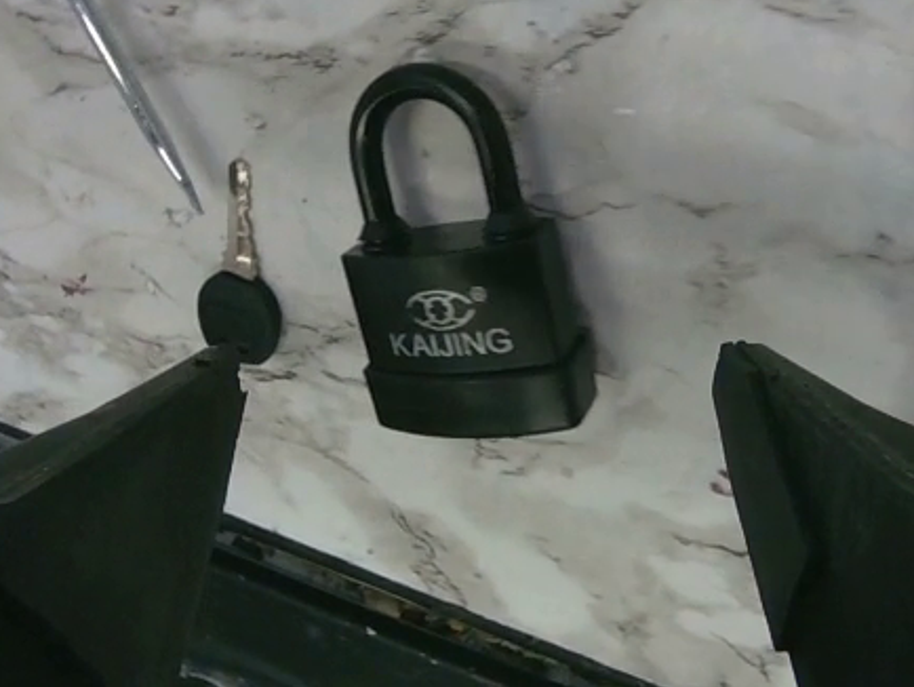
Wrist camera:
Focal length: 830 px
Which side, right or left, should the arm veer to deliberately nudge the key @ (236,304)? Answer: left
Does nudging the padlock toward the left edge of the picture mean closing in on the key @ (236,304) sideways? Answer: yes
